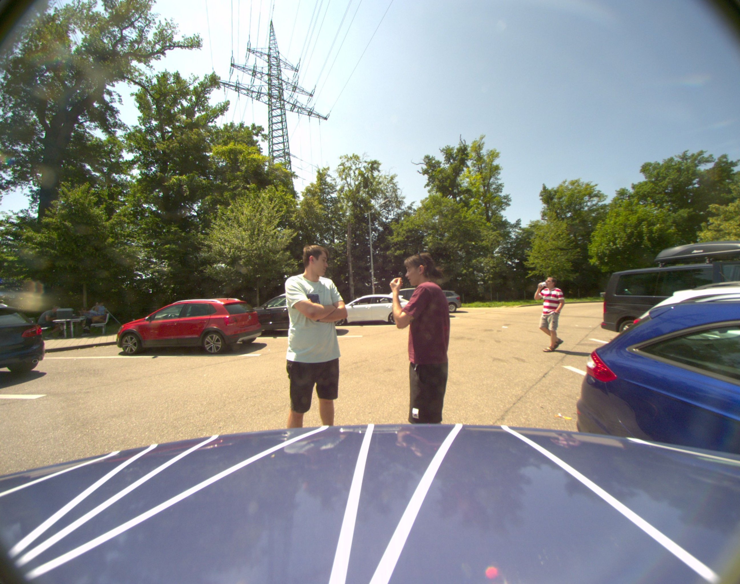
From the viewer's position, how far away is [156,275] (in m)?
20.4

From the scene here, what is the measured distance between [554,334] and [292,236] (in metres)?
20.4

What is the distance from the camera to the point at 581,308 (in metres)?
18.6

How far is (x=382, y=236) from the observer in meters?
29.6

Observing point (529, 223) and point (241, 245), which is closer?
point (241, 245)

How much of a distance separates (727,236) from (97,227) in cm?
3278

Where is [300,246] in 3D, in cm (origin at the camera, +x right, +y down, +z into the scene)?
(-668, -458, 2439)

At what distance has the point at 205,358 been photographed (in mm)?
7138

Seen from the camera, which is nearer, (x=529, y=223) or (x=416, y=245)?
(x=416, y=245)

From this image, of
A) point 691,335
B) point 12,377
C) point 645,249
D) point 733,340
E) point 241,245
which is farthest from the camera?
point 645,249

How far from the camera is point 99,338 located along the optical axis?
1052 centimetres

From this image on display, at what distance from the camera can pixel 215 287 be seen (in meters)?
20.4

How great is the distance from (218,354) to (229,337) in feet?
1.61

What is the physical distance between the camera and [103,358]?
736 cm

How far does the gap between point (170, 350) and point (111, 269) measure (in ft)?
31.3

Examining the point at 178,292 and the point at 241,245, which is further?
the point at 178,292

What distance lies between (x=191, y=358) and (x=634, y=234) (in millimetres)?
34100

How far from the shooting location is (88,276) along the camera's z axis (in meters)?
12.0

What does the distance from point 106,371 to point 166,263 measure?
63.5 feet

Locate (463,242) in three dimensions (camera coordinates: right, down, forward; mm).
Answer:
(9539, -5444, 26834)

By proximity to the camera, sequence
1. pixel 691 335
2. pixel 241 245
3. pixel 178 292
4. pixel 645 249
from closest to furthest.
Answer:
pixel 691 335
pixel 241 245
pixel 178 292
pixel 645 249

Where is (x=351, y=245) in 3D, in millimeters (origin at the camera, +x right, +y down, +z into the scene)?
(-2152, -5307, 27776)

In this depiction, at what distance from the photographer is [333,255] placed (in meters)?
24.5
